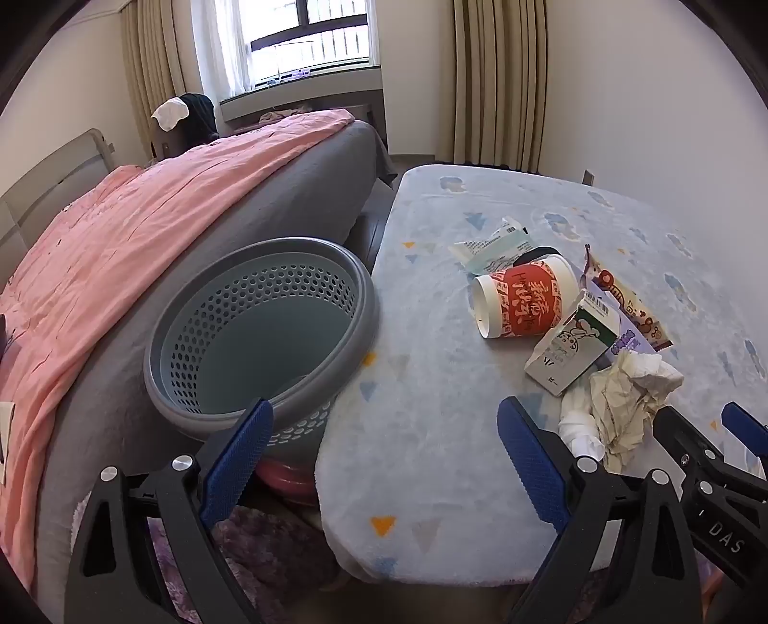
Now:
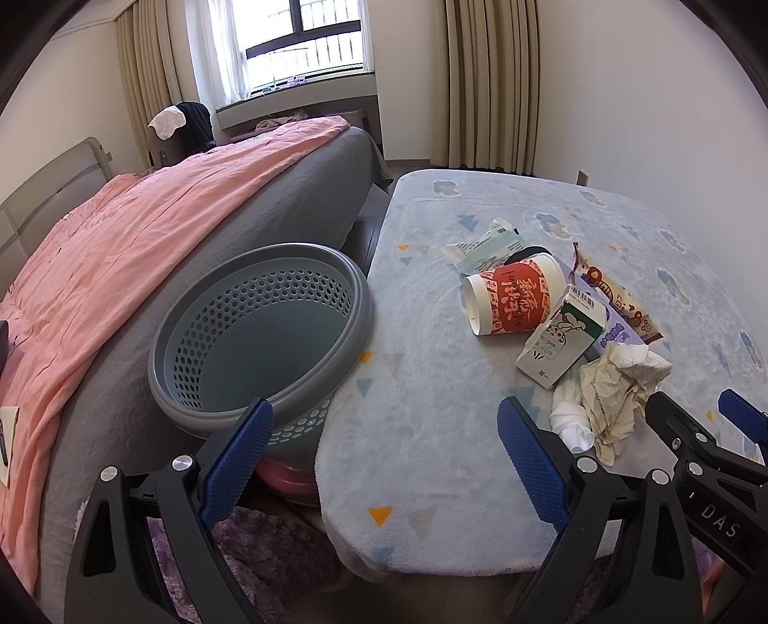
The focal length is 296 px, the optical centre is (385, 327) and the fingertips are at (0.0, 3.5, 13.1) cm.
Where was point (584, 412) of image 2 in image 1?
[593, 421]
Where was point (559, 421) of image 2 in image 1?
[568, 430]
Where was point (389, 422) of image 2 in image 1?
[393, 429]
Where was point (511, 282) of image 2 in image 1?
[522, 285]
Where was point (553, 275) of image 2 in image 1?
[565, 278]
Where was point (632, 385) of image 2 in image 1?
[643, 395]
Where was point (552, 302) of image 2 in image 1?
[564, 306]
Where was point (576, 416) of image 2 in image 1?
[586, 426]
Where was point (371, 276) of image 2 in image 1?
[376, 273]
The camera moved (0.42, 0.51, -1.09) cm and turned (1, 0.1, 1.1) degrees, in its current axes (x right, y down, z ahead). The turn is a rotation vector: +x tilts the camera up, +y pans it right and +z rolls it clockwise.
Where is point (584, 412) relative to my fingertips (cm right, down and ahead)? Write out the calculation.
In image 1: (593, 421)
Lens distortion: too large to triangulate
Depth ≈ 17.1 cm
Right of the camera ≈ 14.2 cm
Down from the camera ≈ 6.1 cm
Offset = (right, down, depth) - fingertips = (14.2, 6.1, 17.1) - (0.0, 3.5, 13.1) = (14.2, 2.6, 4.0) cm
Is that point where the fingertips would close? no
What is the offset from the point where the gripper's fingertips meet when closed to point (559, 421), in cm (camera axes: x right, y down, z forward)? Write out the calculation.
In image 1: (568, 430)
Lens distortion: too large to triangulate
Depth ≈ 17.8 cm
Right of the camera ≈ 12.5 cm
Down from the camera ≈ 6.7 cm
Offset = (right, down, depth) - fingertips = (12.5, 6.7, 17.8) - (0.0, 3.5, 13.1) = (12.5, 3.2, 4.7) cm
Is that point where the fingertips would close? no
